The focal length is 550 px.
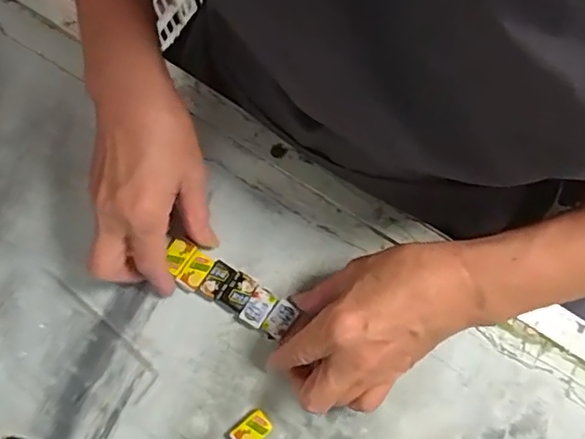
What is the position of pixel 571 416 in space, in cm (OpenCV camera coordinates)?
(19.5, 13.7, 38.4)

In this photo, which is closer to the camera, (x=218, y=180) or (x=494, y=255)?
(x=494, y=255)

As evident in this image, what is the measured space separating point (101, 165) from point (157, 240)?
5.8 cm

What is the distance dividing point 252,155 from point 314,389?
0.592 ft

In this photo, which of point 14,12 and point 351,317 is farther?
point 14,12

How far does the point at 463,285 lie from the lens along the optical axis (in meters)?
0.314

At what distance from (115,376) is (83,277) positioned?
76 mm

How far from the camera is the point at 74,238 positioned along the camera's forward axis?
416 millimetres

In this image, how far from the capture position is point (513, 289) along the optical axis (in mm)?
311

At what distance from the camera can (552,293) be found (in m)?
0.315

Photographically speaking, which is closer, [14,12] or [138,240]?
[138,240]

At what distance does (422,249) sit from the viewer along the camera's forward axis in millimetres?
326

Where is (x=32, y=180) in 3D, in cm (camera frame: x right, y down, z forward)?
(-20.0, -3.0, 42.4)

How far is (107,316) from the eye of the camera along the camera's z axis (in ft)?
1.313

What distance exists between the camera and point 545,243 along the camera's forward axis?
307 millimetres

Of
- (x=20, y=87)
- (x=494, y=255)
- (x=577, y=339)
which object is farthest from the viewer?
(x=20, y=87)

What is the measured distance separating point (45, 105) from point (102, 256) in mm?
159

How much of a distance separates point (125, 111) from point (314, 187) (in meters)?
0.150

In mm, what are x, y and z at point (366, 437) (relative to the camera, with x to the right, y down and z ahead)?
(51, 151, 383)

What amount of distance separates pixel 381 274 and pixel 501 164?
3.76 inches

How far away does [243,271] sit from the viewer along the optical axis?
40.5cm

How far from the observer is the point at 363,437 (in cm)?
38.3

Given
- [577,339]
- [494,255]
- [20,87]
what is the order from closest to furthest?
1. [494,255]
2. [577,339]
3. [20,87]
